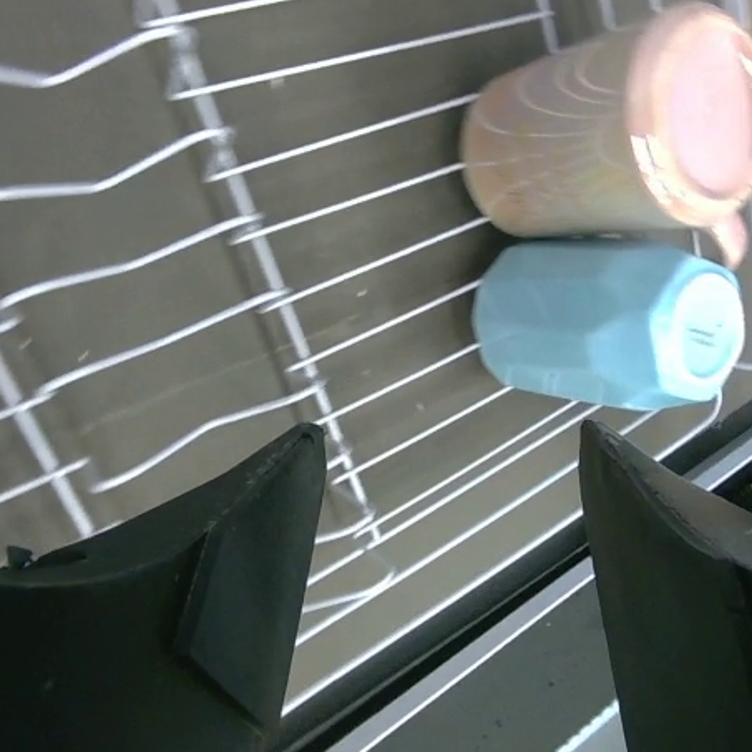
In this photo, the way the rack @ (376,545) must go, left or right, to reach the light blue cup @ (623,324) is right.
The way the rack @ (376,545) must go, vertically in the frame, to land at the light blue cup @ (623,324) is up.
